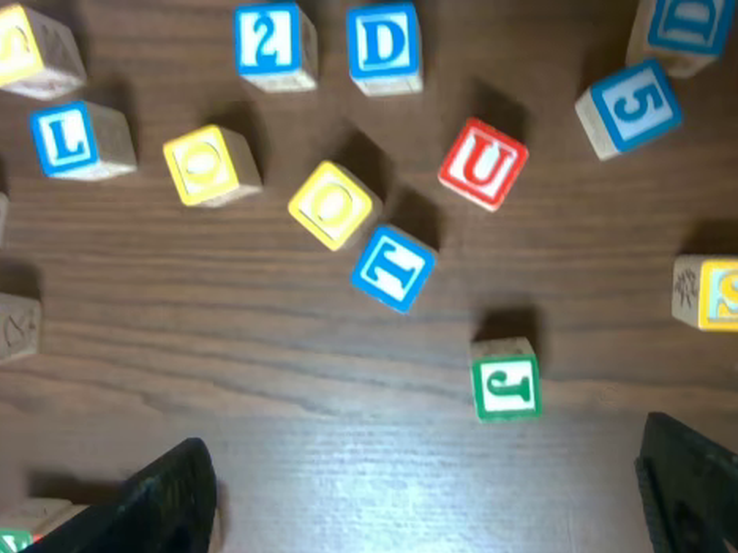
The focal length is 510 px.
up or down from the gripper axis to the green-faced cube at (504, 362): down
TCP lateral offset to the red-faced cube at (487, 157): right by 3.2cm
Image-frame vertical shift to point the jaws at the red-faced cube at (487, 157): up
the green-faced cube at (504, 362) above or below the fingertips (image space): above
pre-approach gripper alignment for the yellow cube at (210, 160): left by 9.3cm, up by 2.4cm
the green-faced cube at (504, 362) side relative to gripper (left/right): right
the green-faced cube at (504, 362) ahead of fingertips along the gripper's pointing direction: 12.5cm
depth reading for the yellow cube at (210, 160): 23.6cm
